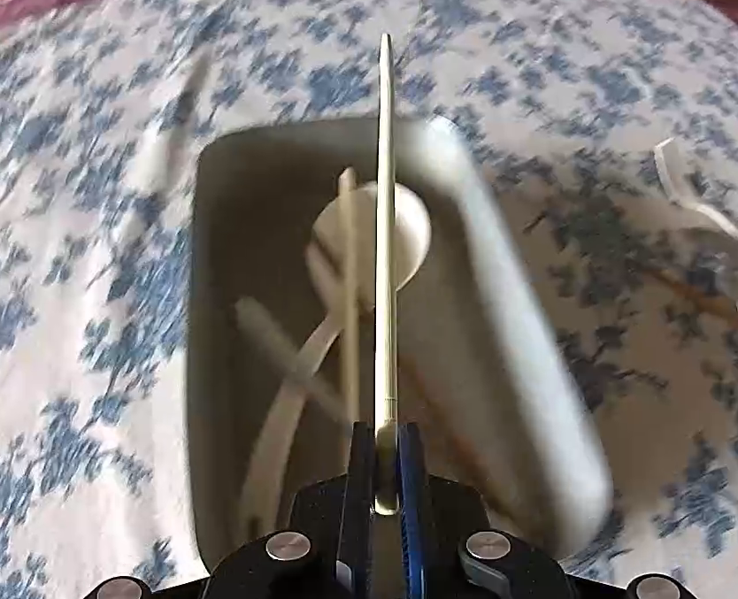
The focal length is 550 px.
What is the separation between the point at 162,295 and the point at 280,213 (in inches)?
2.88

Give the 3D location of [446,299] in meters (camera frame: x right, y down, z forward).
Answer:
(0.036, 0.000, 0.251)

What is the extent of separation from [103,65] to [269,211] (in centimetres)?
27.1

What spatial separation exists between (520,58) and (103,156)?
332 mm

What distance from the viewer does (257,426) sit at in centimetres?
20.3

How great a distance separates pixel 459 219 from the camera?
257mm

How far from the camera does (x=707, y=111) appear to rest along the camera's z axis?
0.388m

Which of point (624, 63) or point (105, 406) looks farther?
point (624, 63)

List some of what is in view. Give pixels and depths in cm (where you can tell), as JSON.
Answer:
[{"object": "grey bin", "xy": [530, 322], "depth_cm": 18.8}, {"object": "pale chopstick", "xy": [386, 234]}]

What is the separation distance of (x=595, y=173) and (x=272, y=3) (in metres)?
0.354

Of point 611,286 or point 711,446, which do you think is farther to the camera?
point 611,286

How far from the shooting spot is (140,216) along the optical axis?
28.4 centimetres

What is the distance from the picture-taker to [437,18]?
456 mm

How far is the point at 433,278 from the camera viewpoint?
0.850 ft

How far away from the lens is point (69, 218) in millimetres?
283

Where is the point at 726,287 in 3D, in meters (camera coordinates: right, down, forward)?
(0.205, -0.007, 0.265)

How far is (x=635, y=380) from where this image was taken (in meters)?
0.228

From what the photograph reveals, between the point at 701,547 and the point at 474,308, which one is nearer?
the point at 701,547
